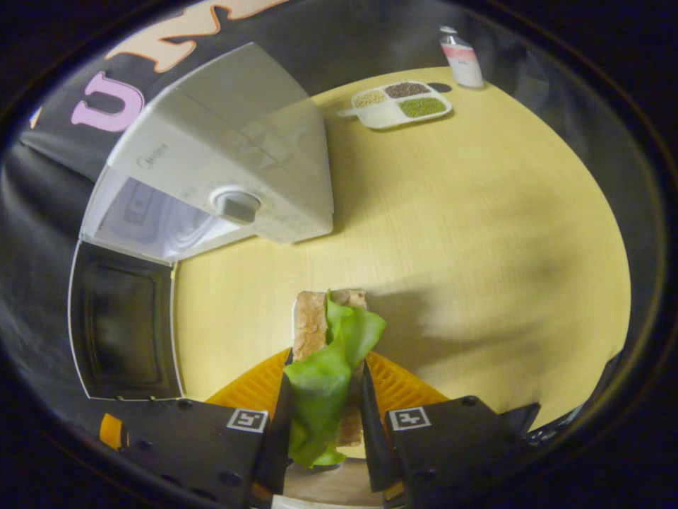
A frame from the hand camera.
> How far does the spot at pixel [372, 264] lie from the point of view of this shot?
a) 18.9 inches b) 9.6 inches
b
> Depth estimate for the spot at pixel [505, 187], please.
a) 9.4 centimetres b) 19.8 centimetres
b
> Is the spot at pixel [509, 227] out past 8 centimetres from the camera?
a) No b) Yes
b
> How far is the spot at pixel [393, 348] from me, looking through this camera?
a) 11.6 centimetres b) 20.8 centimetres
b
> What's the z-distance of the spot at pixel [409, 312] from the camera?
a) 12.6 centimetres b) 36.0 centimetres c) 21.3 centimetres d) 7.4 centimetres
c
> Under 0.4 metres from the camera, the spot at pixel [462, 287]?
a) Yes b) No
a
